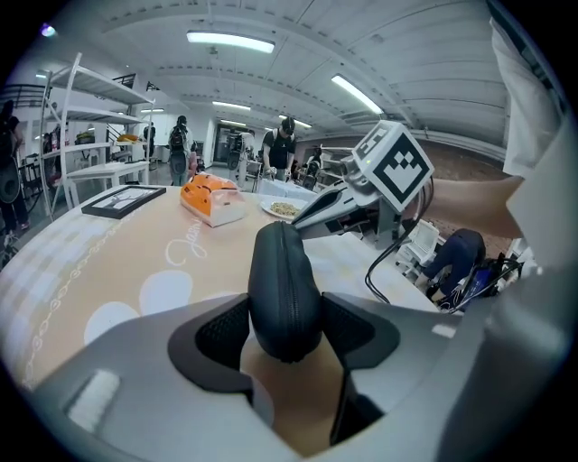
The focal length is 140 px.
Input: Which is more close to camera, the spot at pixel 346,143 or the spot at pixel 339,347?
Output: The spot at pixel 339,347.
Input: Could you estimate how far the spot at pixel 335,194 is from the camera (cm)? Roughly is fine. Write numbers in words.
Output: Twenty centimetres.
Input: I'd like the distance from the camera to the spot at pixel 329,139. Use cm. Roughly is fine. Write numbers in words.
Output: Four hundred thirty-seven centimetres.
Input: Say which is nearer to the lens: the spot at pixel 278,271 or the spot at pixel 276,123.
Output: The spot at pixel 278,271.
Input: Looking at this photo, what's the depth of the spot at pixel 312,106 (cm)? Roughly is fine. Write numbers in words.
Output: Three hundred four centimetres.
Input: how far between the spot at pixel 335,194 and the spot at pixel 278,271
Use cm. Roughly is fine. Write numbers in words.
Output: Fifteen centimetres.
